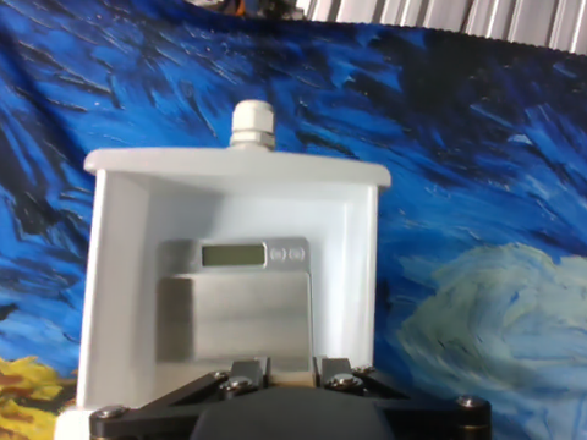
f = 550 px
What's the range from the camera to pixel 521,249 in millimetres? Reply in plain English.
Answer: 490 mm.
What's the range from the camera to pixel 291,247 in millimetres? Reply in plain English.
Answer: 371 mm.
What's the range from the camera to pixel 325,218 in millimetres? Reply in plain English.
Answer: 379 mm.
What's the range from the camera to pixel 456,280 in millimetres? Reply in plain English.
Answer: 486 mm.
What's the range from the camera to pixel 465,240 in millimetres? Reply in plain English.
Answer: 489 mm.
